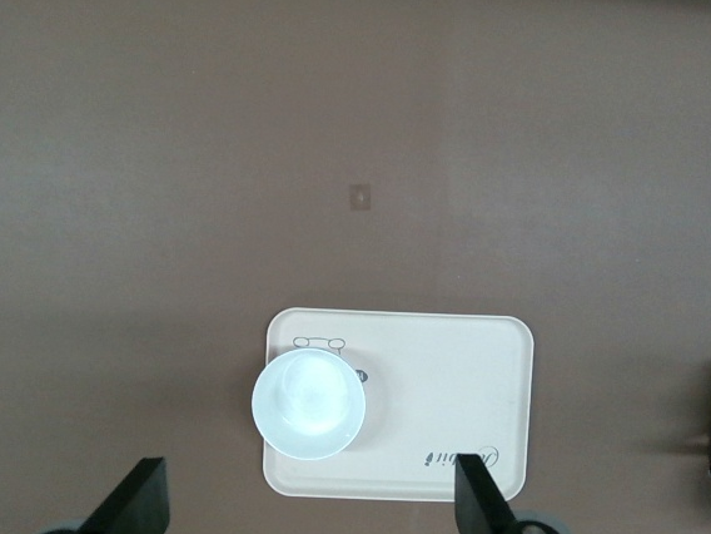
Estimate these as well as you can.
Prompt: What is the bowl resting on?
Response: The pale tray

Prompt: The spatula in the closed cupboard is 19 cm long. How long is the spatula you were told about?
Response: 19 cm

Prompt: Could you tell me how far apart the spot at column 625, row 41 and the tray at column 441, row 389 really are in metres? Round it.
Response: I get 0.45 meters.

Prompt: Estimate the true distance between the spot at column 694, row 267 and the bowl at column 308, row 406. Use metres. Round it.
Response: Looks like 0.48 meters.

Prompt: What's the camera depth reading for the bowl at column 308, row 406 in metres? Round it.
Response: Around 0.54 meters.

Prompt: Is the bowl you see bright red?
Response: No, the bowl is white.

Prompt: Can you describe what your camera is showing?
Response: A white bowl sits at the left end of a pale rectangular tray with a printed line drawing, on a plain brownish surface, with dark gripper fingers at the bottom edge.

